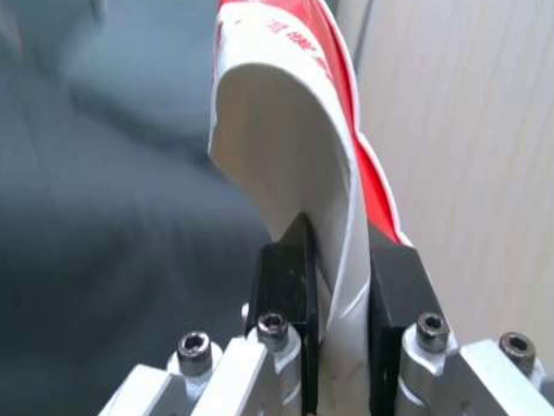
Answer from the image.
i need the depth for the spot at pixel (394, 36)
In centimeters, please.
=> 73.0 centimeters
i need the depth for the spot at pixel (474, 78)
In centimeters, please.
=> 60.1 centimeters
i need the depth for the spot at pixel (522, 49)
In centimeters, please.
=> 54.4 centimeters
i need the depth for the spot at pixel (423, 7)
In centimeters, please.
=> 68.1 centimeters
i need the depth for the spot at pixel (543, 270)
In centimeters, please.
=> 50.7 centimeters
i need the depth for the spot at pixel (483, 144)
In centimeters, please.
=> 58.4 centimeters
